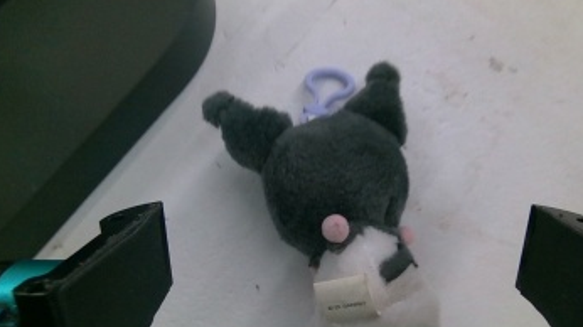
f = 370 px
Could you tell me the width of the white label?
Answer: 1.7 cm
